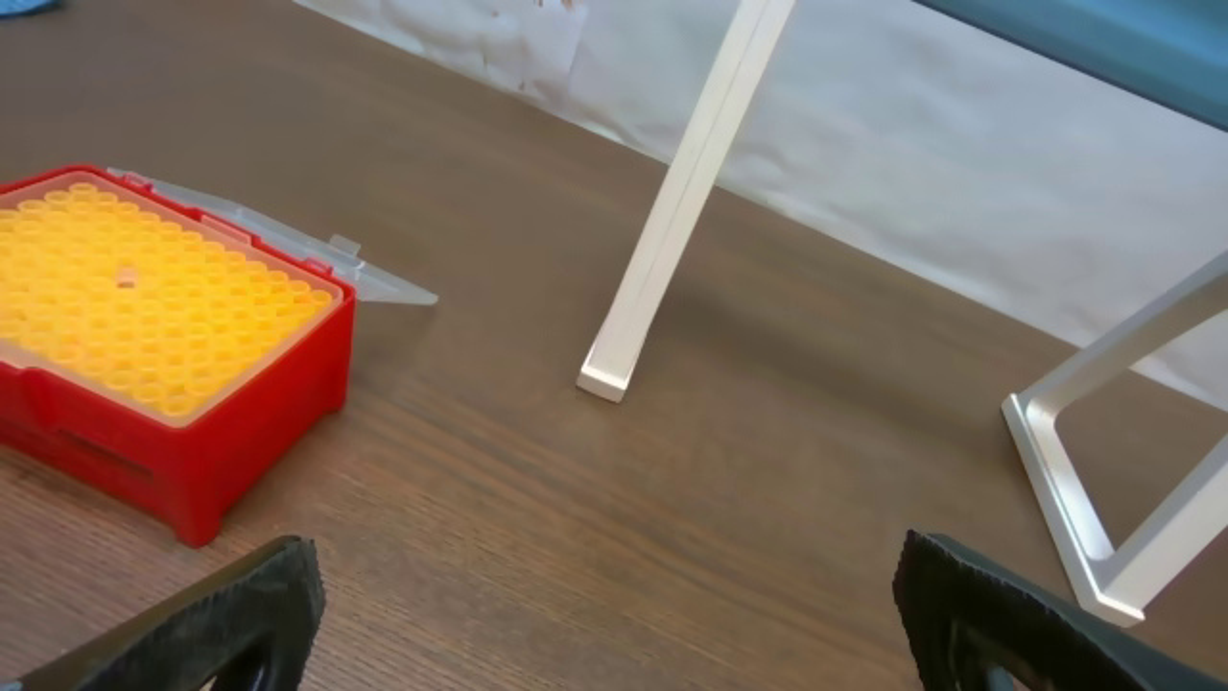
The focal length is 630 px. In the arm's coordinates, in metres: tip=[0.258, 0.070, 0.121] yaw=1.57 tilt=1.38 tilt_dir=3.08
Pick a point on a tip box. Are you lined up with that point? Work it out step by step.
Tip box: at (164, 336)
Where the gripper would land if lowered vertically: below the image
Gap right in the image ≈ -0.126 m
Gap up in the image ≈ 0.095 m
Image right, in the arm's axes = (cos(yaw), sin(yaw)) = (cos(1.57), sin(1.57)) = (0.001, 1.000)
Image up, in the arm's axes = (-sin(yaw), cos(yaw)) = (-1.000, 0.001)
Move = gap right · image right + gap up · image up = -0.126 · (0.001, 1.000) + 0.095 · (-1.000, 0.001) = (-0.095, -0.126) m
Target = tip + move = (0.258, 0.070) + (-0.095, -0.126) = (0.163, -0.056) m
Length of the move = √((-0.095)² + (-0.126)²) = 0.158 m
Lined up (within 0.02 m)? 0.158 ≥ 0.02, so no
